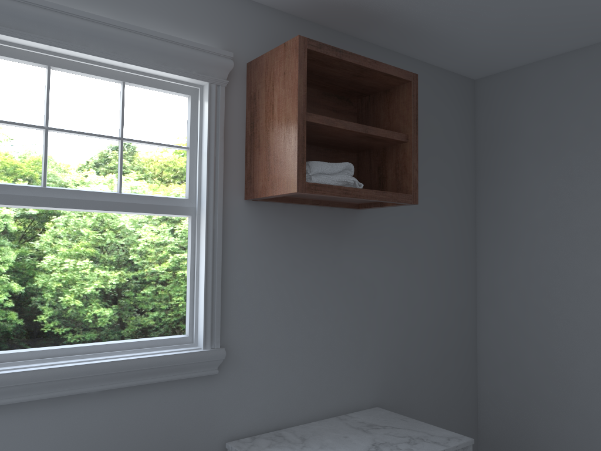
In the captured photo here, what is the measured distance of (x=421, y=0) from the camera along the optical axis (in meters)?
2.16

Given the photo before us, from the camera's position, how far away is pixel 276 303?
2188 millimetres

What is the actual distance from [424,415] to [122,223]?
40.1ft

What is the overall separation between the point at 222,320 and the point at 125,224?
12.5 m

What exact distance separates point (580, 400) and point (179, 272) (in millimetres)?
12232

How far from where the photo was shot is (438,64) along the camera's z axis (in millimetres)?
2881

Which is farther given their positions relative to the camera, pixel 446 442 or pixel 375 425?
pixel 375 425

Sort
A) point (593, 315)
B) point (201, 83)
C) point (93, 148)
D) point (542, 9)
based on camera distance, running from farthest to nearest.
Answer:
point (93, 148) → point (593, 315) → point (542, 9) → point (201, 83)

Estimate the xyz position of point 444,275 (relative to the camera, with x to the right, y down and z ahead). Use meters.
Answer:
(0.80, 0.27, 2.87)

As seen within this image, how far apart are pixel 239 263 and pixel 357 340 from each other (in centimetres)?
74

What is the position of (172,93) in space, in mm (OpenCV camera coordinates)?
(-497, -513, 2026)

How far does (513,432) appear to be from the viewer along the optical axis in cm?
283

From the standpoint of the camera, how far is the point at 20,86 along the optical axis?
13.5m

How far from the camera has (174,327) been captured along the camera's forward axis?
44.4ft

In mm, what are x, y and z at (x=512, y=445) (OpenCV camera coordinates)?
(1153, 1194, 2828)

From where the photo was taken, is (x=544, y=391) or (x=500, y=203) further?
(x=500, y=203)

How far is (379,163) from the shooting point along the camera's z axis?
7.74 feet

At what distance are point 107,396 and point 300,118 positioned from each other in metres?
1.16

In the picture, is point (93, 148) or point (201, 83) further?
point (93, 148)

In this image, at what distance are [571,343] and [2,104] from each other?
46.8 feet

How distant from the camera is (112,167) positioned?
14.0 meters

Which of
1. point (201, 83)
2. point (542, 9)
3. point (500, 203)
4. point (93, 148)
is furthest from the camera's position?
point (93, 148)

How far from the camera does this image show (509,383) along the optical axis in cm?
286
